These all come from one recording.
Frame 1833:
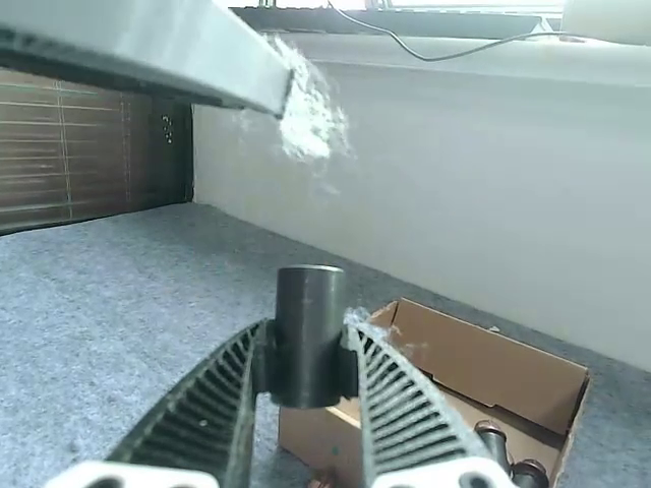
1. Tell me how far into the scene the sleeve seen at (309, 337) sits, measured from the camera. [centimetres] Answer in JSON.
{"result_cm": 11.4}
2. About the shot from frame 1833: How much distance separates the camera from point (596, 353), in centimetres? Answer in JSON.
{"result_cm": 43.8}
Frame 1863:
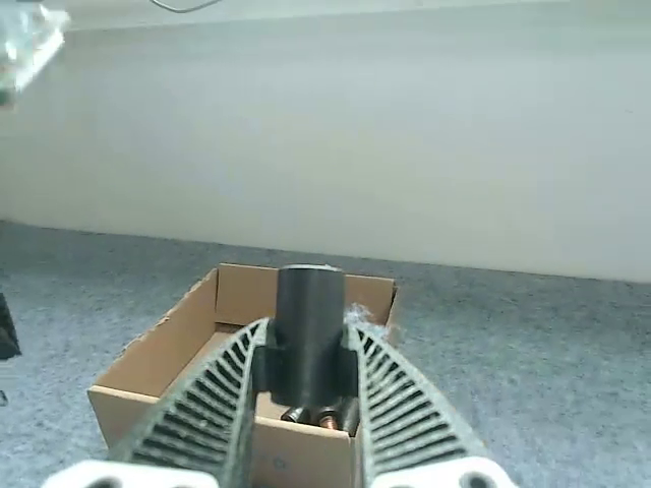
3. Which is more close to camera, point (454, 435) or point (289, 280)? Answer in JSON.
{"result": "point (454, 435)"}
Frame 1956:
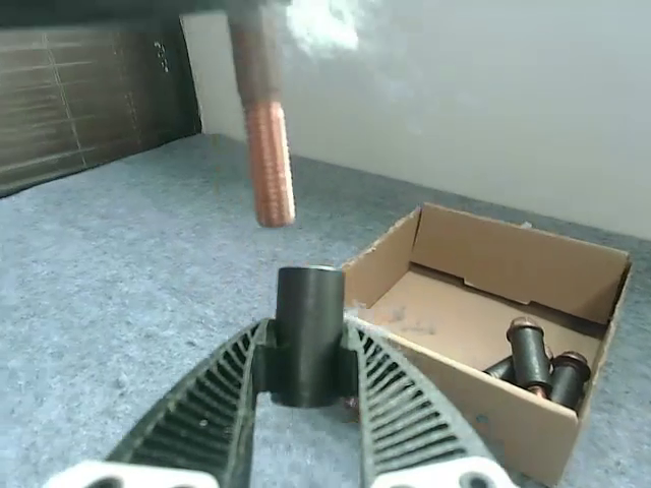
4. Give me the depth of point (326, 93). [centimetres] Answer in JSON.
{"result_cm": 57.4}
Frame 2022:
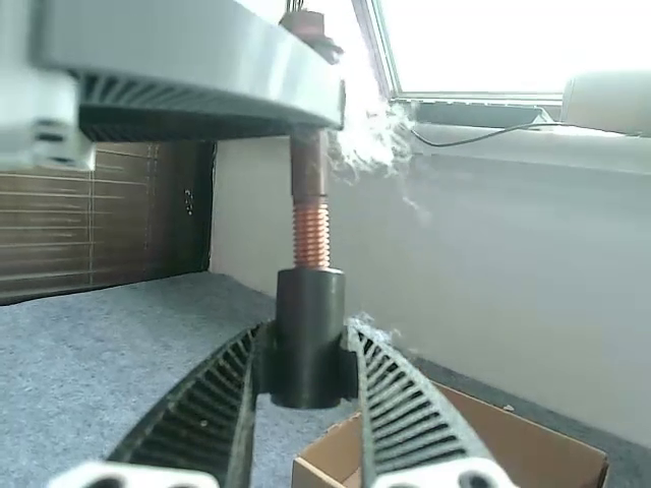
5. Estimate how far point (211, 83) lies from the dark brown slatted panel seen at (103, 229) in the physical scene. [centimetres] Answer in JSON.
{"result_cm": 68.0}
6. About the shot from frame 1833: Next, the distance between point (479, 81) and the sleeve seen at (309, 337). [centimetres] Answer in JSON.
{"result_cm": 41.2}
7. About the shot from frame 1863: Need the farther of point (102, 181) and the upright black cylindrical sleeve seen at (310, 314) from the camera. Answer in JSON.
{"result": "point (102, 181)"}
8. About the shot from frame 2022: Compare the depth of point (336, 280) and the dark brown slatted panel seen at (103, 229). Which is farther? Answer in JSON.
{"result": "dark brown slatted panel seen at (103, 229)"}
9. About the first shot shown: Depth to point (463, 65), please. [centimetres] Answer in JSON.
{"result_cm": 43.4}
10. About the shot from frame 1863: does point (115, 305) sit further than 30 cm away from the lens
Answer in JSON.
{"result": true}
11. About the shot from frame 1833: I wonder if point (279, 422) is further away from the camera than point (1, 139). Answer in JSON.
{"result": false}
